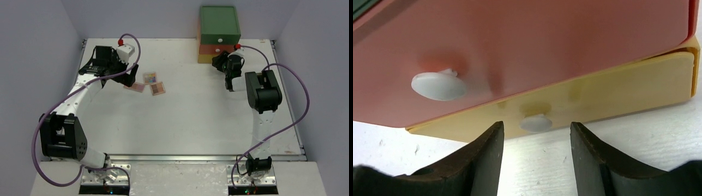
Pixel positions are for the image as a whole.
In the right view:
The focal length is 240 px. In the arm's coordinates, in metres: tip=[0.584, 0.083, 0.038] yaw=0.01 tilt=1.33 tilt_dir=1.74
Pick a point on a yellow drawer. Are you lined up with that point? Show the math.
Yellow drawer: at (626, 89)
Spot straight below the gripper: (535, 129)
Gap right in the image ≈ 0.058 m
Gap up in the image ≈ 0.010 m
Image right, in the arm's axes = (cos(yaw), sin(yaw)) = (cos(0.01), sin(0.01)) = (1.000, 0.010)
Image up, in the arm's axes = (-sin(yaw), cos(yaw)) = (-0.010, 1.000)
Move = gap right × image right + gap up × image up = 0.058 × (1.000, 0.010) + 0.010 × (-0.010, 1.000) = (0.058, 0.011) m
Target = tip + move = (0.584, 0.083) + (0.058, 0.011) = (0.642, 0.094) m
Length of the move = √(0.058² + 0.011²) = 0.059 m
Lined up (within 0.02 m)? 0.059 ≥ 0.02, so no
